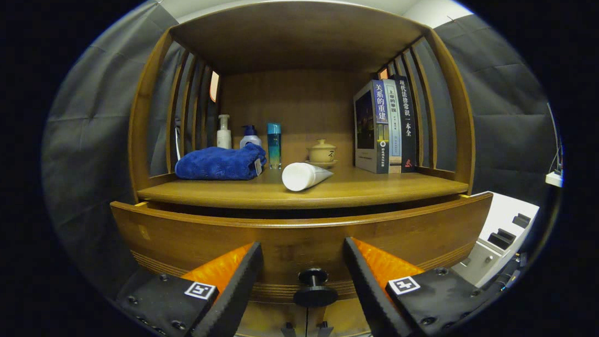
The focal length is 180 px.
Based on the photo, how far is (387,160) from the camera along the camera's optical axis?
0.366m

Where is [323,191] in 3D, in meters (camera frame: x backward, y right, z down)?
(-0.239, 0.032, 0.036)

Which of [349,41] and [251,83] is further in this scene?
[251,83]

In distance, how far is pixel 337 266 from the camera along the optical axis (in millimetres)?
147

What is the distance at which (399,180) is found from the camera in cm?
28.8

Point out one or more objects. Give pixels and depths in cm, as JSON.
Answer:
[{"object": "brown wooden drawer", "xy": [175, 236], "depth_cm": 14.3}]

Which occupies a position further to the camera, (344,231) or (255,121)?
(255,121)

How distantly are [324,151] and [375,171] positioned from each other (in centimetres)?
14.7

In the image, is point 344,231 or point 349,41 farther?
point 349,41

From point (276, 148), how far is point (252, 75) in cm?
31.5

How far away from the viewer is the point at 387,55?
37.3cm

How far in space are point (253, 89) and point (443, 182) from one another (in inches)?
23.51

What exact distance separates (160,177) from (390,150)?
485 mm

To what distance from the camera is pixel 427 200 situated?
20.4cm

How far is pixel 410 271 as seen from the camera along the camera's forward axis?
7.6cm

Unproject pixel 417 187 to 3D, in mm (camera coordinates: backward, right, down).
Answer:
(-227, 178, 32)

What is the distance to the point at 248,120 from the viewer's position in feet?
1.782

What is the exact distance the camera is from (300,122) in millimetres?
545
